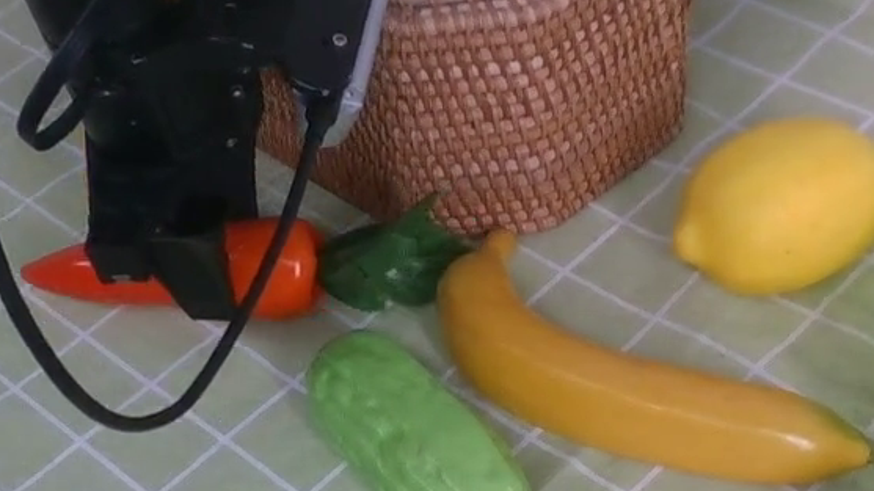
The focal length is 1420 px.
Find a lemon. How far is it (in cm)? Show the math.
Location: (791, 192)
Opposite edges: (784, 120), (784, 290)
Size in pixels = 290 - 120 = 170 px
Real size: about 6.8 cm
Distance from the camera = focal length * real size / size in pixels = 1420 * 6.8 / 170 = 56.8 cm
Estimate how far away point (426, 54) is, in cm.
55.4
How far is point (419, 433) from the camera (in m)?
0.52
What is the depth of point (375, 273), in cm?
62.2
